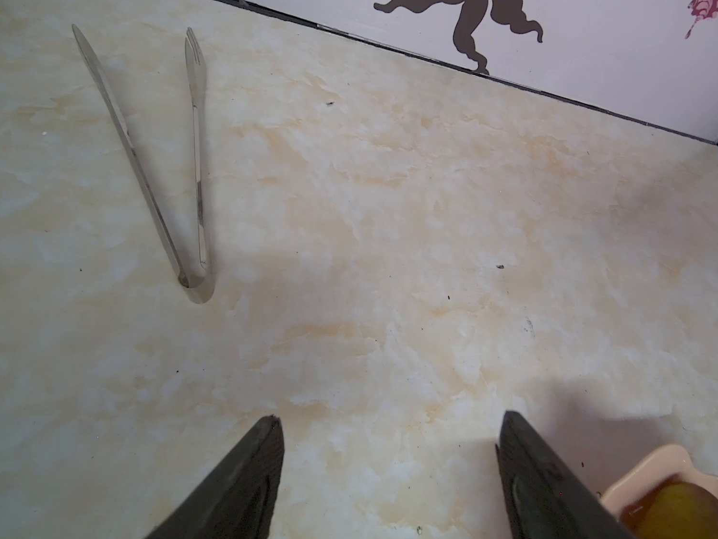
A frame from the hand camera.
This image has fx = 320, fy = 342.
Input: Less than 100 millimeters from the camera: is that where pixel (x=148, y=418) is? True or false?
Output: false
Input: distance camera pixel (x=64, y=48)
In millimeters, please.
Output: 299
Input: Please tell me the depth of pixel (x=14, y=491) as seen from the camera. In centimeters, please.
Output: 18.2
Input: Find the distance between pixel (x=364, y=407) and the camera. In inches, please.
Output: 8.9
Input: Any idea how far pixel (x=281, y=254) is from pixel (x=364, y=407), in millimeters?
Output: 123
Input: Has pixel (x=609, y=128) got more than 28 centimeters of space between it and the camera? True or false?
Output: true
